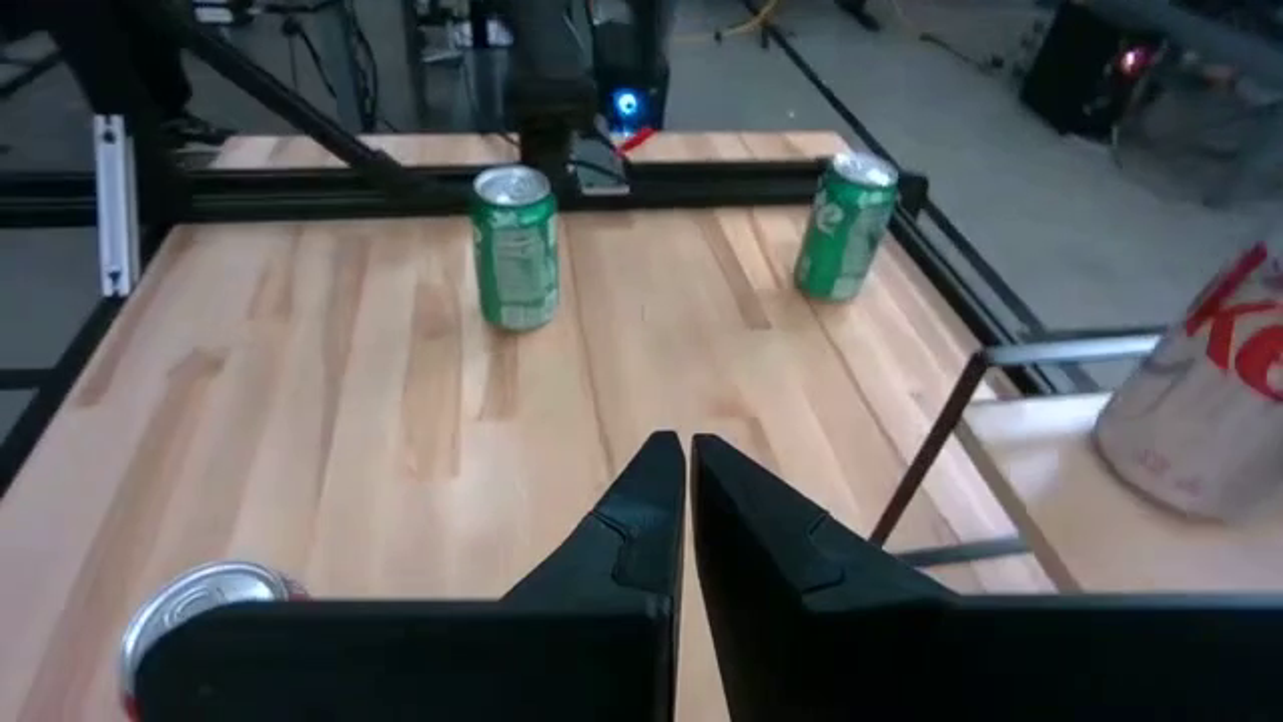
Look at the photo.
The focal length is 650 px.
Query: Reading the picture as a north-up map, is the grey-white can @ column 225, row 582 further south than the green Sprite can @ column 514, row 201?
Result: Yes
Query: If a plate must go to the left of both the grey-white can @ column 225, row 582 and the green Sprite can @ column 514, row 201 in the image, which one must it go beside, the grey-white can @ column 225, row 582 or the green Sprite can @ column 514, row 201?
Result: The grey-white can
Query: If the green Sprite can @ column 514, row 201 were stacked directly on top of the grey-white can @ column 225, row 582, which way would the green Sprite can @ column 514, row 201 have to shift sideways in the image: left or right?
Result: Left
